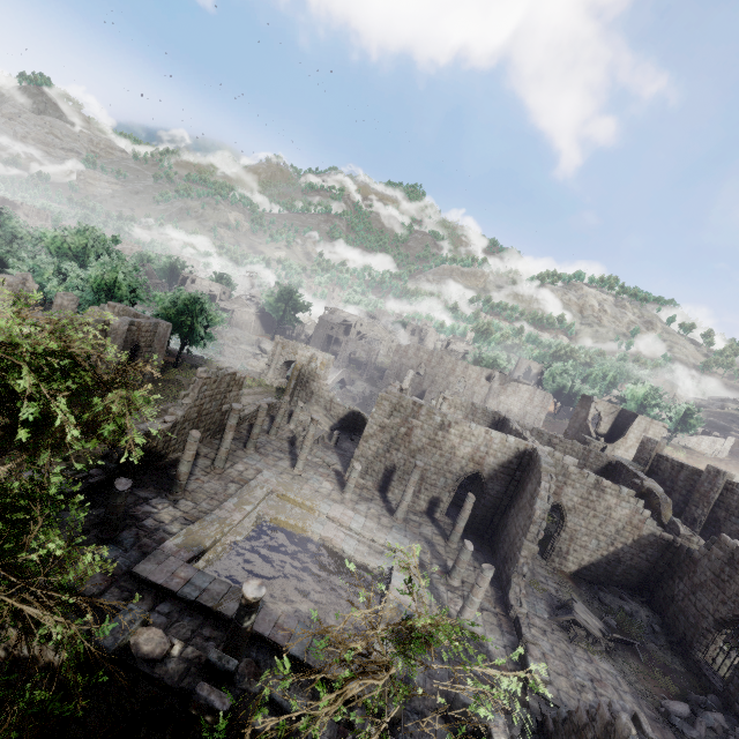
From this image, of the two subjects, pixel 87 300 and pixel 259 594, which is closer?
pixel 259 594

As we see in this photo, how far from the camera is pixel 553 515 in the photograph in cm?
3128

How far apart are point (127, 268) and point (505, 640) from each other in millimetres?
44884

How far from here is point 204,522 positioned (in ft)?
52.8

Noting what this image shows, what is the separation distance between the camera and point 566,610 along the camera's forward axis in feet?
63.9

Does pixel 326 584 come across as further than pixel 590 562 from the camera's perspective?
No

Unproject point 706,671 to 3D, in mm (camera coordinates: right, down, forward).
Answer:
(16041, 14390, 17609)

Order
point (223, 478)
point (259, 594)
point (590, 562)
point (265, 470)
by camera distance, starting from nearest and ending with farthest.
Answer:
point (259, 594), point (223, 478), point (265, 470), point (590, 562)

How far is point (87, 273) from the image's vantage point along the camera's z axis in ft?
116

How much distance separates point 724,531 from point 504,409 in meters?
43.2

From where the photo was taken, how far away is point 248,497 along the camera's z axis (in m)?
19.0

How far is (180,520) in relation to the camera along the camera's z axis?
637 inches

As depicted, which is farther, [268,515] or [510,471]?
[510,471]

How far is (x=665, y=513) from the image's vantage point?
24.3 meters

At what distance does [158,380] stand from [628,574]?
4013 cm

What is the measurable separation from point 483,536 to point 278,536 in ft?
45.4

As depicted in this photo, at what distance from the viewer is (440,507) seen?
24.9m

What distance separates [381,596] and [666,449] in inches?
3329

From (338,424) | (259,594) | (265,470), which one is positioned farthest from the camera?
(338,424)

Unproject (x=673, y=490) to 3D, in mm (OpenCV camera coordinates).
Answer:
(24665, 9782, 29953)

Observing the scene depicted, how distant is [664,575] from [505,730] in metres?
23.4

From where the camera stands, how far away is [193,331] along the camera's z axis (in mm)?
39375

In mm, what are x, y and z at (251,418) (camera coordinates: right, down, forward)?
(-9309, 3860, 29062)
